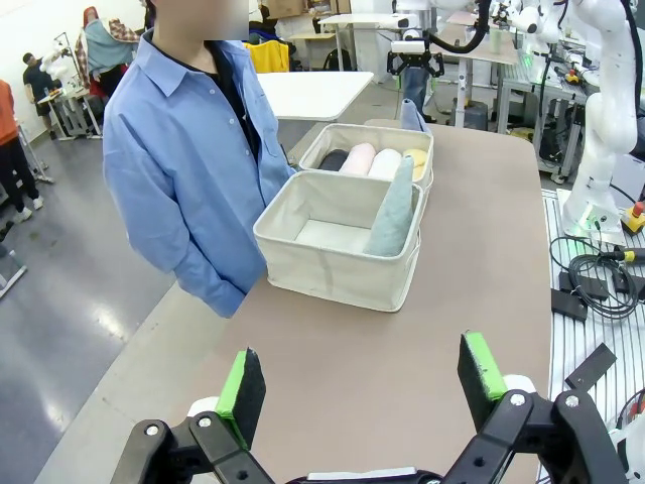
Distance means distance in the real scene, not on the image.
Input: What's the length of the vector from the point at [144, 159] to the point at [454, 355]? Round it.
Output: approximately 61 cm
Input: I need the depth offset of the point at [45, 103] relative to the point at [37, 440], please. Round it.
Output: approximately 247 cm
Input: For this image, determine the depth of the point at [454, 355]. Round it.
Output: approximately 58 cm
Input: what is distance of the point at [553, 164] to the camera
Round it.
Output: approximately 237 cm
